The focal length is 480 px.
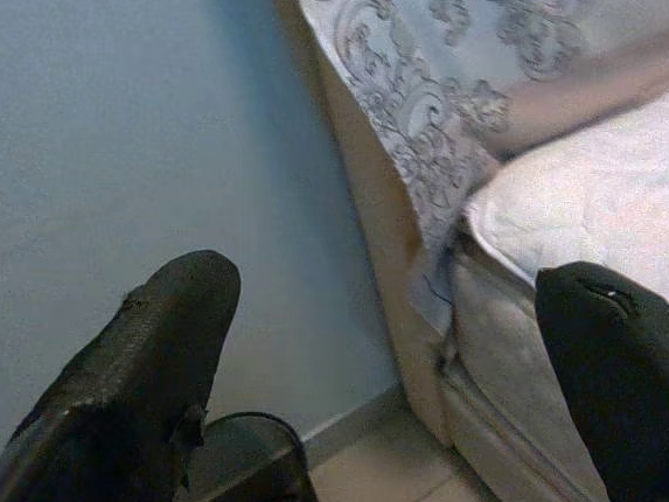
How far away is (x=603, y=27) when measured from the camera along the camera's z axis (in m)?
0.614

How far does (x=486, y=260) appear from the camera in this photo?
1.856 feet

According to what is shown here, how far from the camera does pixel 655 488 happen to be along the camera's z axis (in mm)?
65

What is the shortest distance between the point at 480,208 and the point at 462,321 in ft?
0.578

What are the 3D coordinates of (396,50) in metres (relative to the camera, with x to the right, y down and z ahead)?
(0.066, -0.212, 0.503)

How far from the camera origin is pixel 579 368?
0.082m

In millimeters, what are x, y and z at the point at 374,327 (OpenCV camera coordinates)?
(71, 138, 859)

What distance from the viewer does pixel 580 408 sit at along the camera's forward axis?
82 mm

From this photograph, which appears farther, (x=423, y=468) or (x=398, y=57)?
(x=423, y=468)

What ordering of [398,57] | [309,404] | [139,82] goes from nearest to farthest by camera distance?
[398,57] → [139,82] → [309,404]

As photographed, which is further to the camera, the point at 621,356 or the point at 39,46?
the point at 39,46

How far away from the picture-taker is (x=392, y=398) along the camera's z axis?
3.118 ft

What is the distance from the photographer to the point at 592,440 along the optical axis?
3.07 inches

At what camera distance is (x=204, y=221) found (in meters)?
0.692

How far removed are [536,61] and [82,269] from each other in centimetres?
65.5

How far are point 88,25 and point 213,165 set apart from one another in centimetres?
21.3

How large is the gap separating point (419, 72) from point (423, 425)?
0.733 metres

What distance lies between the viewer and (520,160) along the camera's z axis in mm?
618

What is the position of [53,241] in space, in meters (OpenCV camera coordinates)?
(-0.363, -0.013, 0.629)

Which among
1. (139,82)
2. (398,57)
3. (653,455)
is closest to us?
(653,455)

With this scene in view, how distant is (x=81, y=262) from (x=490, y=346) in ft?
1.814

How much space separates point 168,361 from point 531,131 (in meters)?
0.637
